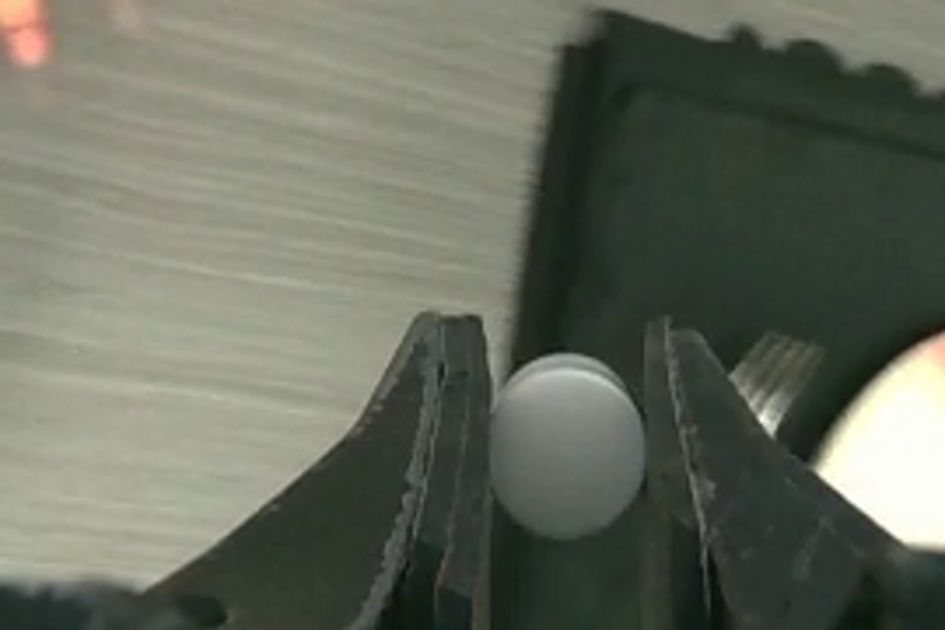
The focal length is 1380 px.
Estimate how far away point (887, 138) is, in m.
0.524
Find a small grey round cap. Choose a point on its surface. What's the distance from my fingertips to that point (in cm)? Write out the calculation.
Where the fingertips would meet: pixel (567, 351), depth ≈ 14.9 cm
Small grey round cap: pixel (568, 421), depth ≈ 13.0 cm
Ahead = object depth − fingertip depth = 13.0 − 14.9 = -1.9 cm
Right of the fingertips ≈ 0.1 cm
Down from the fingertips ≈ 0.4 cm
Total distance = √(ahead² + right² + down²) = √((-1.9)² + 0.1² + 0.4²) = 1.9 cm
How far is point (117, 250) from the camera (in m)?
0.390
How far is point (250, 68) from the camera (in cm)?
41.2
